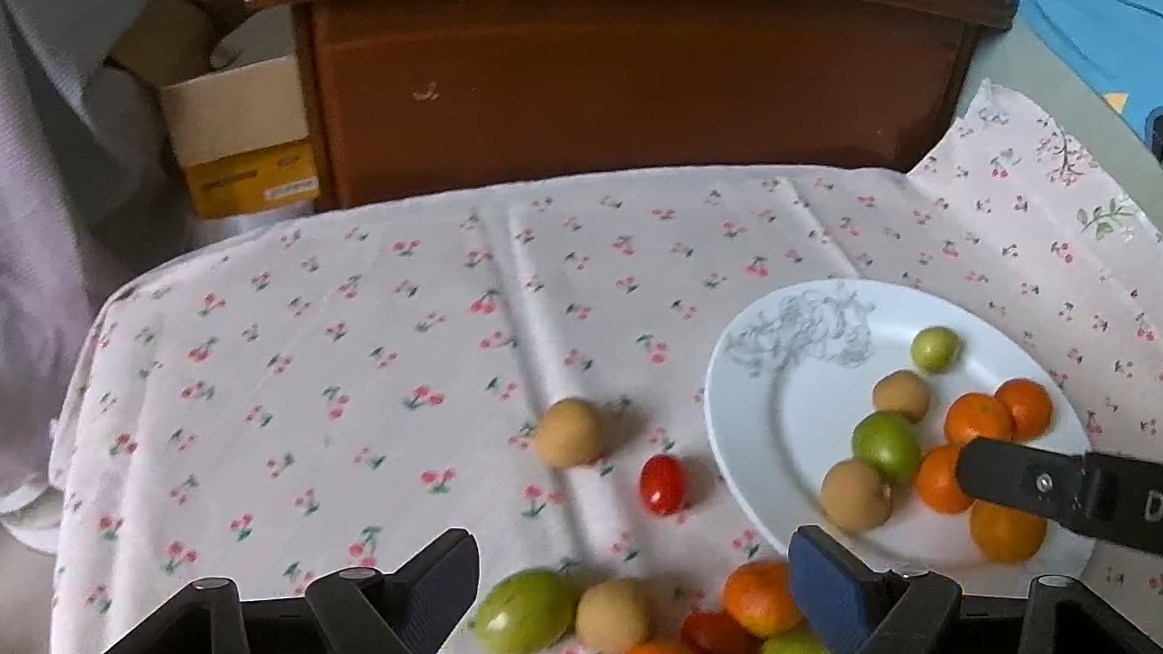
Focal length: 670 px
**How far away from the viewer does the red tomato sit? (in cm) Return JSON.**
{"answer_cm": 25.5}

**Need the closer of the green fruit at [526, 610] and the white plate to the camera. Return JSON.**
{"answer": "green fruit"}

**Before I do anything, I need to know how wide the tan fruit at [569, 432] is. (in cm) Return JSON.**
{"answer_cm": 2.8}

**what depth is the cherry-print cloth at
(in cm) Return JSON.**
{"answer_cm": 29.4}

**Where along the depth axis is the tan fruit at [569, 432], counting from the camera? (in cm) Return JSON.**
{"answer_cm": 25.9}

